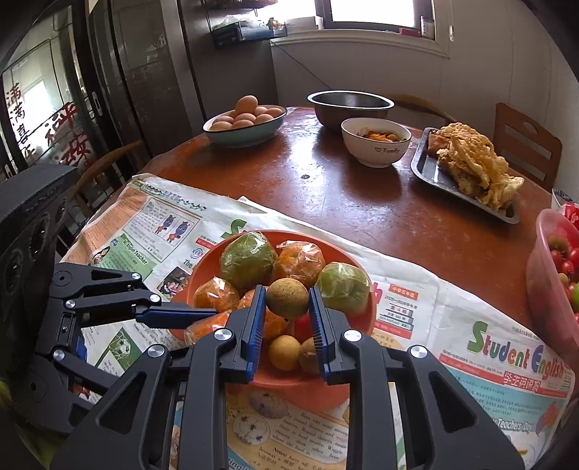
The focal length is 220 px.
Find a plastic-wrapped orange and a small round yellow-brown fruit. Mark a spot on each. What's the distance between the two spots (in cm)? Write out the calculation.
Plastic-wrapped orange: pixel (300, 261), depth ≈ 17.2 cm
Small round yellow-brown fruit: pixel (286, 296), depth ≈ 11.1 cm
Offset in the image plane ≈ 1.6 cm
Depth offset = 17.2 - 11.1 = 6.1 cm
Total distance = √(offset in the image plane² + depth offset²) = √(1.6² + 6.1²) = 6.3 cm
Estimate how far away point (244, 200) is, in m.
0.294
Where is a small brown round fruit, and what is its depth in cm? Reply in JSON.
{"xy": [308, 361], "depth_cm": 12.3}
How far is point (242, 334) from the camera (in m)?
0.081
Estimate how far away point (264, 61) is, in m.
0.855
